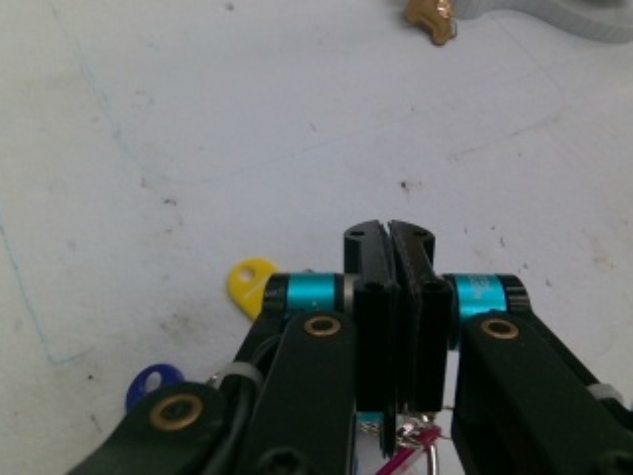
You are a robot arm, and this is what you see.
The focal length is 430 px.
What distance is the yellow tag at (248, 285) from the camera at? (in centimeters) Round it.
18
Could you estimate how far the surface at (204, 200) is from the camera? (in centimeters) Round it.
20
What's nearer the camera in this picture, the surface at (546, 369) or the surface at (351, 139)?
surface at (546, 369)
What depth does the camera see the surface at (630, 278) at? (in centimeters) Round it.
22
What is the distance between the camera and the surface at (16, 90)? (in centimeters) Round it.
20
